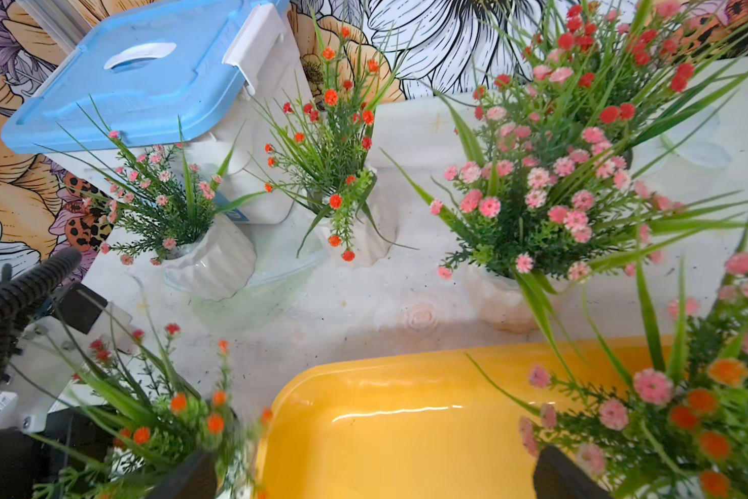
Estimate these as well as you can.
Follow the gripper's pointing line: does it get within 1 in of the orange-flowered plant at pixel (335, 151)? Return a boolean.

False

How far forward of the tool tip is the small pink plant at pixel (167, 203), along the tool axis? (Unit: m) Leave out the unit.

0.249

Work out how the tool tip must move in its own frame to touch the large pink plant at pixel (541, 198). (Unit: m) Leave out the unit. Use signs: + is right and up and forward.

0.090, 0.038, 0.118

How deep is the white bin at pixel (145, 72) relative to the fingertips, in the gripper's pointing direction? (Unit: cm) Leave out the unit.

34.8

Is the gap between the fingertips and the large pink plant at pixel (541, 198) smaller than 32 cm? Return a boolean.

True

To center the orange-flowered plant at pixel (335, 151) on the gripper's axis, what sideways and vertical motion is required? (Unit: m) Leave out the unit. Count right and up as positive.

-0.032, 0.043

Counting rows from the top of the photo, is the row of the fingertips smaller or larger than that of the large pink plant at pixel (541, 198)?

Larger

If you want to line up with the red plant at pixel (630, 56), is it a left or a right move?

right

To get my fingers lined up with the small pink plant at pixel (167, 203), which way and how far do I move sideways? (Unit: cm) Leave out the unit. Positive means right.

-19.5

